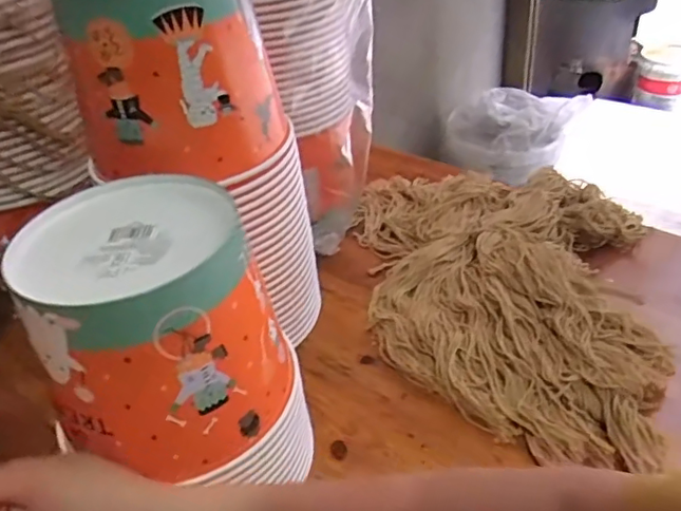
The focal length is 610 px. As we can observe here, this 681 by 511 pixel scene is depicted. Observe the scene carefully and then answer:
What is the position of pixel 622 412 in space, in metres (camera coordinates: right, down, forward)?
(0.204, 0.114, 0.441)

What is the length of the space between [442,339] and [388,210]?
23.2 cm

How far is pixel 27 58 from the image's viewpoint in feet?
1.690

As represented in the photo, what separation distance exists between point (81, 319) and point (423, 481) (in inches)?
7.62

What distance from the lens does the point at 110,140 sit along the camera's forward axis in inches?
17.00

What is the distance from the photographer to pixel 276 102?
47.9cm

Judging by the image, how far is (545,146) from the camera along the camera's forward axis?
1494 mm

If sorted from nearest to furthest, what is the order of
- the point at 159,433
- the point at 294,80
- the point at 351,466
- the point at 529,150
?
the point at 159,433 → the point at 351,466 → the point at 294,80 → the point at 529,150

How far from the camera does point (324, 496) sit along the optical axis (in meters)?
0.322

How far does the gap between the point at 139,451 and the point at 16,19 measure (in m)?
0.369

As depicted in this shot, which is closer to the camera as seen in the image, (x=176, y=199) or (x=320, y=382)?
(x=176, y=199)

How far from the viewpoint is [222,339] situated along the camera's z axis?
344mm

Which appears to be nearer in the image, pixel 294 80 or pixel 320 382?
pixel 320 382

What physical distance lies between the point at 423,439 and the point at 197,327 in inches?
8.88

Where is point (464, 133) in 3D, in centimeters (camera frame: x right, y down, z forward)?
(29.7, -29.3, 146.8)

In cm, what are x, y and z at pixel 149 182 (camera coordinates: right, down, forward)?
(-12.7, -4.9, 40.8)

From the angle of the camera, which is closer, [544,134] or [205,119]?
[205,119]

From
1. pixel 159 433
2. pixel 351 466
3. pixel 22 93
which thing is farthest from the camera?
pixel 22 93

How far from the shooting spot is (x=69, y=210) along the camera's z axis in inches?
15.17

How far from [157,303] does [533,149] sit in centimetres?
133.6

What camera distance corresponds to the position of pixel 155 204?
39.1 cm

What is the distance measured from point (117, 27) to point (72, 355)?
20.5 cm

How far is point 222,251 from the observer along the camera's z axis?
0.338m
